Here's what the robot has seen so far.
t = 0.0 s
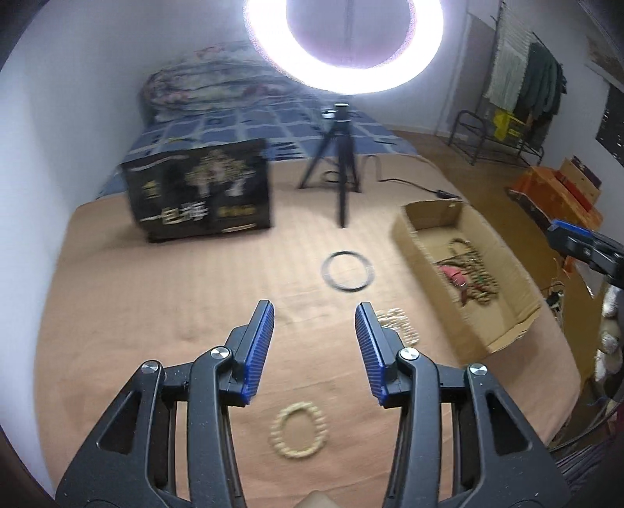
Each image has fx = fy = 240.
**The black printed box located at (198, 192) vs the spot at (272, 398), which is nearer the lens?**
The spot at (272, 398).

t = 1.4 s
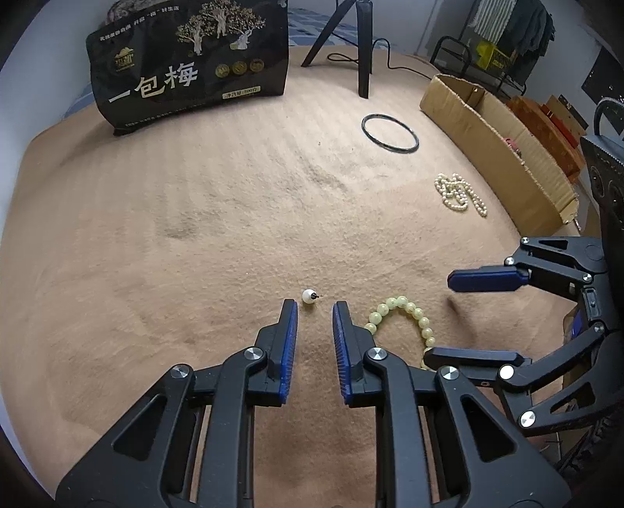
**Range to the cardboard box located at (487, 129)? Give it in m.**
0.195 m.

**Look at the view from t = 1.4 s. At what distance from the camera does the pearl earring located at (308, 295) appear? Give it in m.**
0.146 m.

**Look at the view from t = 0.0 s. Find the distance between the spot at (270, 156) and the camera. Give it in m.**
0.594 m.

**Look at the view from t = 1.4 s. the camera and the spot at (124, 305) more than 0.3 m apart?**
No.

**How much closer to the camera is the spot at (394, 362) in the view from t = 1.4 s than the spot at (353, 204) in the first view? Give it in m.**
0.388 m.

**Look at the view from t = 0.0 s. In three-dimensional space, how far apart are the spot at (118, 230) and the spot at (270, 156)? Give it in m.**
0.414 m.

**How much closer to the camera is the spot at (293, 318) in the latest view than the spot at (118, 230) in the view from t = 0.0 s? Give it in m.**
0.250 m.

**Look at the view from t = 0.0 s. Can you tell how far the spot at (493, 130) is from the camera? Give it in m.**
1.447 m.

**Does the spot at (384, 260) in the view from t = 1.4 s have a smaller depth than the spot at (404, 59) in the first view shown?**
Yes.

